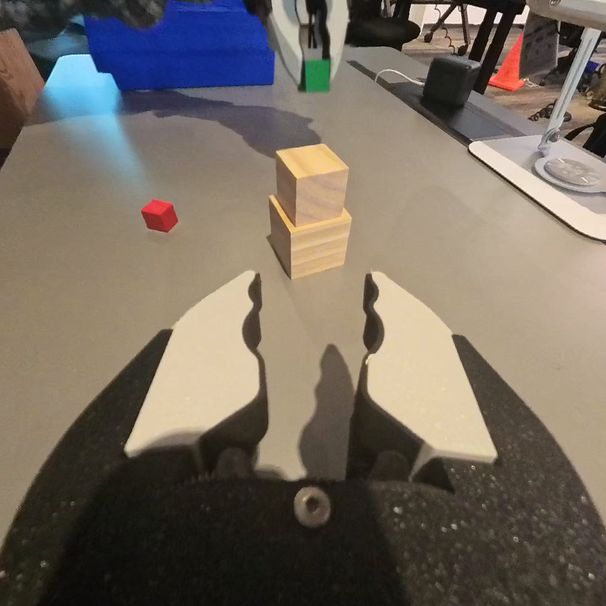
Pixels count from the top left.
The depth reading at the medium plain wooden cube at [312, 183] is 20 centimetres.
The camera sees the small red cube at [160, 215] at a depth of 28 centimetres.
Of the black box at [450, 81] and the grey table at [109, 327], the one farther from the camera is the black box.
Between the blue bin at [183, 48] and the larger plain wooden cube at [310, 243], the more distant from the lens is the blue bin.
